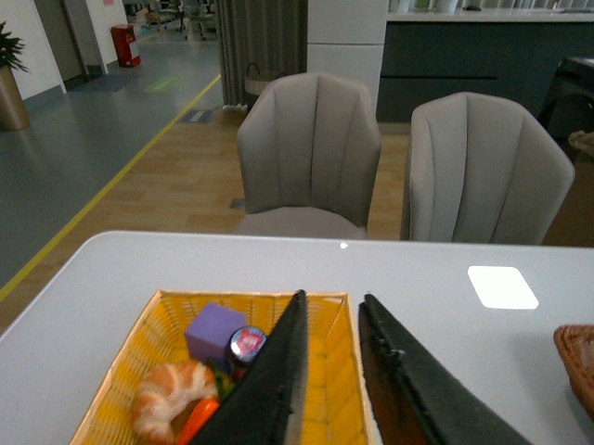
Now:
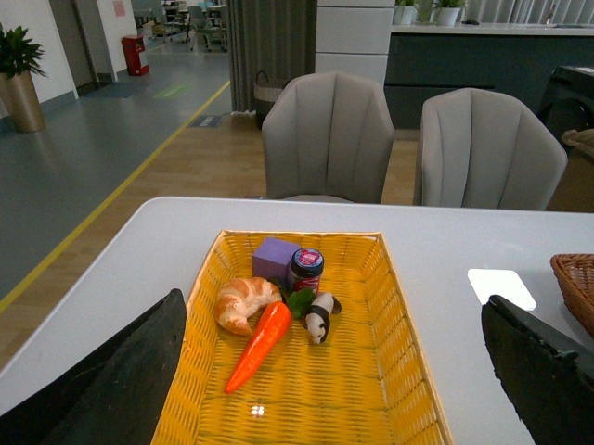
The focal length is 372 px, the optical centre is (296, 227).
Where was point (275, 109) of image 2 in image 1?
[251, 116]
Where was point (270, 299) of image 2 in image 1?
[202, 393]
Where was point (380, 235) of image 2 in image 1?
[346, 298]
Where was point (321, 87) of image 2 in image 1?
[302, 91]
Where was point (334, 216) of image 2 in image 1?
[303, 255]
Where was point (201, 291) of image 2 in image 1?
[113, 387]
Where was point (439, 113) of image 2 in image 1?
[430, 123]
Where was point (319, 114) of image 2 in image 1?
[300, 121]
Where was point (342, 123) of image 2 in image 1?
[325, 132]
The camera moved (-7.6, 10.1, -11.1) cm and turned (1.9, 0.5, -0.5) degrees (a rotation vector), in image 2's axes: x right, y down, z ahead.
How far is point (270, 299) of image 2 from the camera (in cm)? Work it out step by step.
In image 1: (202, 393)
Lens distortion: small
Without the rotation = (202, 393) rotated by (-1.9, -0.5, 0.5) degrees = (196, 408)
Disparity in y = 408 - 299 = 109 px
Pixels from centre = 408 - 227 = 181 px
Depth = (focal length * move down - pixels from centre * move ahead) / disparity = (372 * 10.1 - 181 * (-11.1)) / 109 = (3757.2 - (-2009.1)) / 109 = 5766.3 / 109 = 52.9 cm
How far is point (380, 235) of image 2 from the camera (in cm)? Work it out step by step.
In image 1: (346, 298)
Lens distortion: small
Without the rotation = (346, 298) rotated by (-1.9, -0.5, 0.5) degrees = (342, 311)
Disparity in y = 311 - 235 = 76 px
Pixels from centre = 311 - 227 = 84 px
Depth = (focal length * move down - pixels from centre * move ahead) / disparity = (372 * 10.1 - 84 * (-11.1)) / 76 = (3757.2 - (-932.4)) / 76 = 4689.6 / 76 = 61.7 cm
